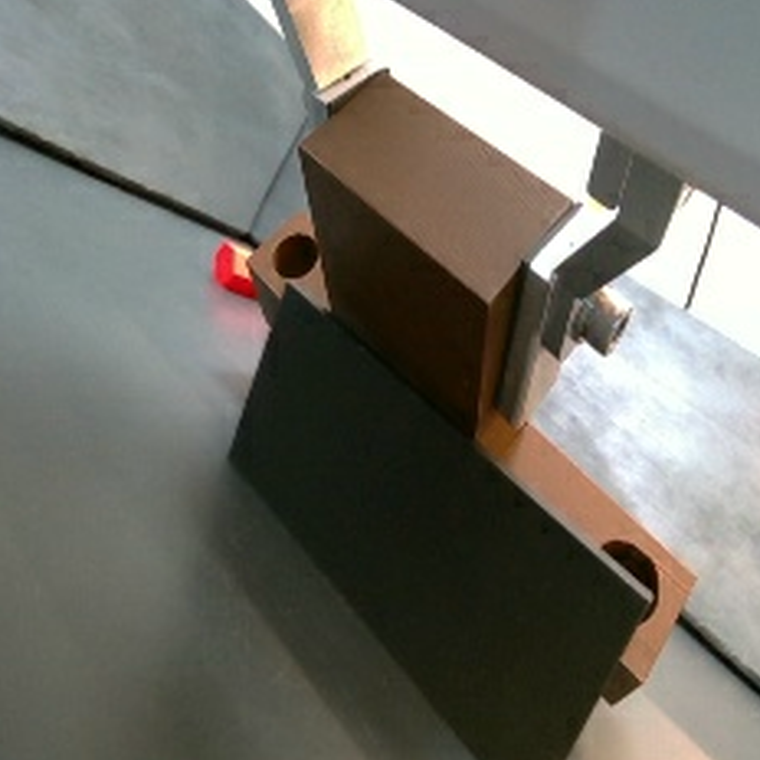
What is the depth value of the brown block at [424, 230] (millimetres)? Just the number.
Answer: 114
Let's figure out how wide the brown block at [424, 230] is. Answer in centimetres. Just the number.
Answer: 6.1
